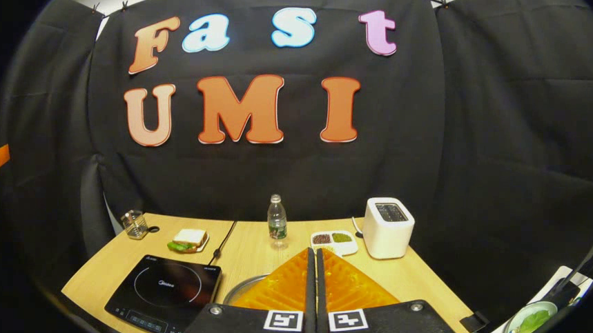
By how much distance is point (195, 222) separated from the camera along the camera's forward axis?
834mm

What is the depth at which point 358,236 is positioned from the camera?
2.388ft

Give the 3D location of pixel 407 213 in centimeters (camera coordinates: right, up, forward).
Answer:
(32.2, -16.1, 58.2)

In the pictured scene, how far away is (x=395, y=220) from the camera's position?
0.556 metres

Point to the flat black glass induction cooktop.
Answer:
[164, 294]

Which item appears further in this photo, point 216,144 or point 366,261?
point 216,144

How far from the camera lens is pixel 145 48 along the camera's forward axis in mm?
719

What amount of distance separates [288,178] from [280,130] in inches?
8.69

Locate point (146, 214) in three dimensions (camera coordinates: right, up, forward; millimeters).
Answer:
(-694, -259, 838)

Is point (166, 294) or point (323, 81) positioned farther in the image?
point (323, 81)

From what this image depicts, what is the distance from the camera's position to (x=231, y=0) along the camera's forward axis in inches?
27.25

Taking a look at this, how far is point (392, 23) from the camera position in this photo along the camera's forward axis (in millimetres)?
746

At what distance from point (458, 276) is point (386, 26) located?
1.348 metres

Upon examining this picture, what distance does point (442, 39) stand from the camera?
780mm

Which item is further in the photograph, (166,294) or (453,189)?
(453,189)

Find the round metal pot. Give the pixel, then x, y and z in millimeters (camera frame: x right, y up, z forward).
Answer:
[242,286], at (-139, -340, 469)

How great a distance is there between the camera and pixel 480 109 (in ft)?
2.143

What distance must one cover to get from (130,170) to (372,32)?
134.6 centimetres

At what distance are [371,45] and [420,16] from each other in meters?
0.417
